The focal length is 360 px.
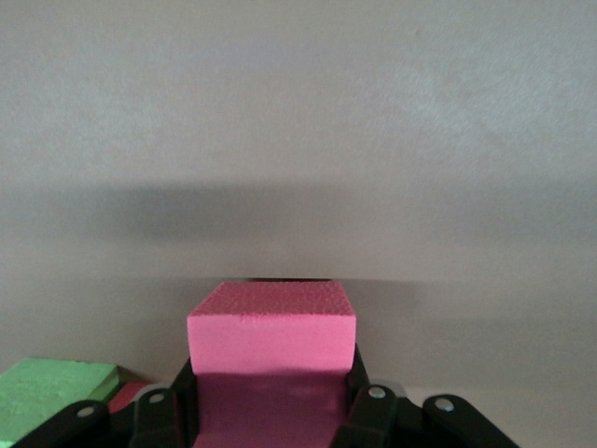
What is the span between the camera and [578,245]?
17.7 cm

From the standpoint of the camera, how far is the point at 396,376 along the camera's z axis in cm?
19.9

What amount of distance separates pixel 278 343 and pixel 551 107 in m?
0.163

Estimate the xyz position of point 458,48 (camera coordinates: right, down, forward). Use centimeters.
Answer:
(7.3, -8.2, 16.6)

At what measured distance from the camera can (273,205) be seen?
186 mm

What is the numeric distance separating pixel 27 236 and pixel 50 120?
0.223 ft

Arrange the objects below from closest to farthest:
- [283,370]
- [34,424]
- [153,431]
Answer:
1. [153,431]
2. [283,370]
3. [34,424]

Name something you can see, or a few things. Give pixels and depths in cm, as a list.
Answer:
- green block (52, 397): 19.2 cm
- red block (270, 329): 12.2 cm

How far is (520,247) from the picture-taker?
0.590 feet

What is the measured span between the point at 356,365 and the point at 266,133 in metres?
0.115

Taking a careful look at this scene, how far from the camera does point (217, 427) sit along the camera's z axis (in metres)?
0.129

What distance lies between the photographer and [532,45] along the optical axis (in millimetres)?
163

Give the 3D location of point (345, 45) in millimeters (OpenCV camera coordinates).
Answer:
(21, -85, 170)

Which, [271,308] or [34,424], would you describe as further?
[34,424]

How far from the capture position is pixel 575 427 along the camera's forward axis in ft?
0.639

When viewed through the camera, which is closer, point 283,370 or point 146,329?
point 283,370

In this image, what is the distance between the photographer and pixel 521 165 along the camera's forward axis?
17.3cm

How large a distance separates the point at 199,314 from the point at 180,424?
3.4 cm
